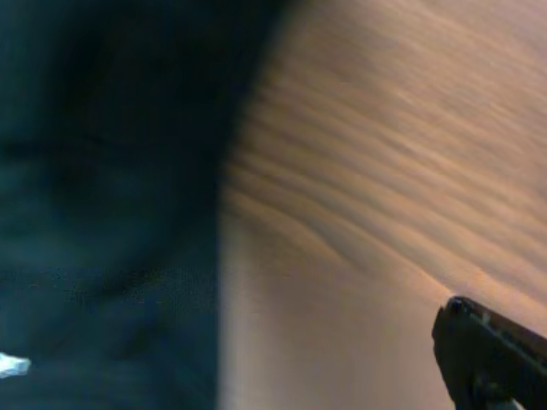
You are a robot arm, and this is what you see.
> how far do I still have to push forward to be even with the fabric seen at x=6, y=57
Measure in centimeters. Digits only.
14.0
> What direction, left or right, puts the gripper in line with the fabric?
left
